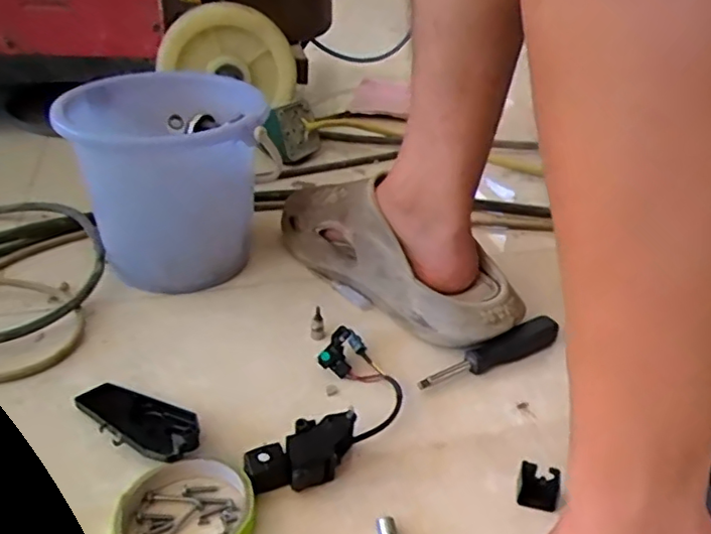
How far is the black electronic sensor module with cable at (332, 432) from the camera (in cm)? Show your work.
Edges: (365, 344), (256, 494)
Actual span across the line of sight ~ 13.8 cm
Span in pixels = sqrt((365 - 256)**2 + (494 - 344)**2) = 185 px
Focal length ~ 620 px
Distance from the camera = focal length * actual span / span in pixels = 620 * 13.8 / 185 = 46.2 cm
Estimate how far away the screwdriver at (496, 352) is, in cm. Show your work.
Edges: (419, 387), (557, 324)
Actual span across the line of sight ~ 13.0 cm
Span in pixels = sqrt((557 - 419)**2 + (387 - 324)**2) = 152 px
Distance from the camera = focal length * actual span / span in pixels = 620 * 13.0 / 152 = 53.0 cm
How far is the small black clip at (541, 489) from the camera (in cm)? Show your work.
Edges: (552, 467), (543, 511)
Actual span across the line of sight ~ 3.0 cm
Span in pixels = sqrt((552 - 543)**2 + (511 - 467)**2) = 45 px
Distance from the camera = focal length * actual span / span in pixels = 620 * 3.0 / 45 = 41.3 cm
